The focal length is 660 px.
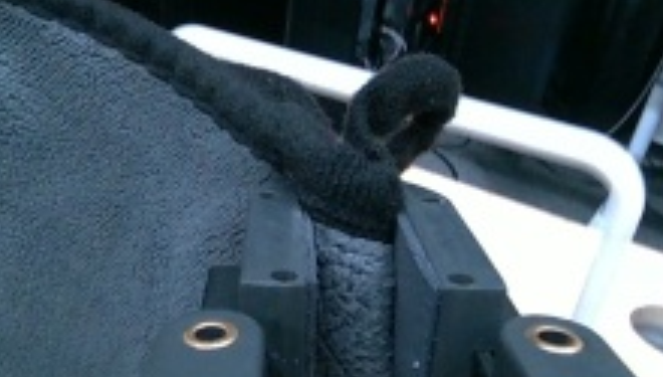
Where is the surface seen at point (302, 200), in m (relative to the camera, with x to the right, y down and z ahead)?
(-0.004, 0.002, 0.098)

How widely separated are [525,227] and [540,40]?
3.818 feet

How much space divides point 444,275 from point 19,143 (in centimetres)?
10.5

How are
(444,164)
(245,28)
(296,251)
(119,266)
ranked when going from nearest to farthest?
(296,251)
(119,266)
(245,28)
(444,164)

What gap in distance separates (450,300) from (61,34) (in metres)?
0.102

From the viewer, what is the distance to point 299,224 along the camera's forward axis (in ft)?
0.298

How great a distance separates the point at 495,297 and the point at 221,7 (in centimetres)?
164.0

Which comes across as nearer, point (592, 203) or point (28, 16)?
point (28, 16)

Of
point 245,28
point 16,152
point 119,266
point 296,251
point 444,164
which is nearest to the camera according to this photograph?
point 296,251

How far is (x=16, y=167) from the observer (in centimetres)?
14.3

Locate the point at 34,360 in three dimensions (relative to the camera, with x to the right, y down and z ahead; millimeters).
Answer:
(-60, 35, 128)

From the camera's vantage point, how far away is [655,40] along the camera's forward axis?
1.825 m

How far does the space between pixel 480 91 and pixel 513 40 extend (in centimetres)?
22.1

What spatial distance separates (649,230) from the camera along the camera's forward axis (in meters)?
1.688

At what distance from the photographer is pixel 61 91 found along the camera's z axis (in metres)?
0.134

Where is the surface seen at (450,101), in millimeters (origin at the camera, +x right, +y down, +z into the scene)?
(18, -13, 102)

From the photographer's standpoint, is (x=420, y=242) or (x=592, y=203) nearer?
(x=420, y=242)

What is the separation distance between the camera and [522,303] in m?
0.415

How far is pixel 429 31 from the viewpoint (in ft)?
6.808

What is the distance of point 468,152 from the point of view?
6.432ft

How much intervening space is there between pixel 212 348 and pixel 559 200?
1808 mm

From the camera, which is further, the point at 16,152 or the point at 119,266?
the point at 16,152

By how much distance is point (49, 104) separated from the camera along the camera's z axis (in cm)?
13.5
